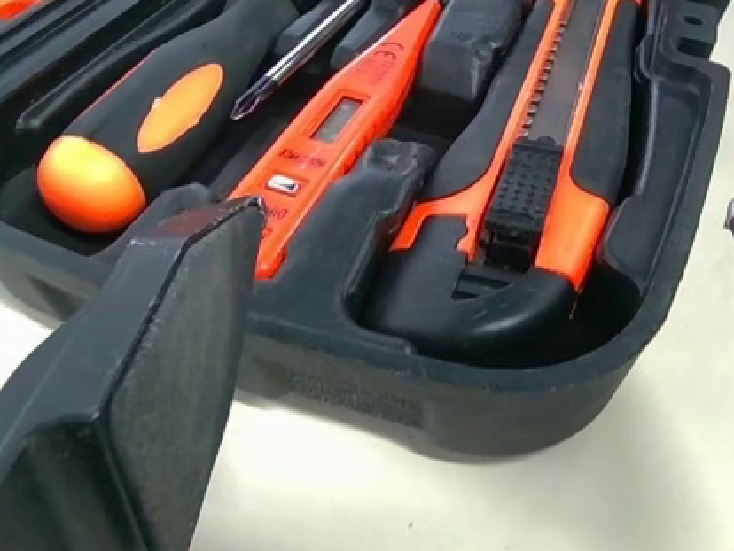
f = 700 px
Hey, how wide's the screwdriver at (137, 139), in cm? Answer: Roughly 2.4 cm
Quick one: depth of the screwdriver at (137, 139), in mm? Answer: Roughly 141 mm
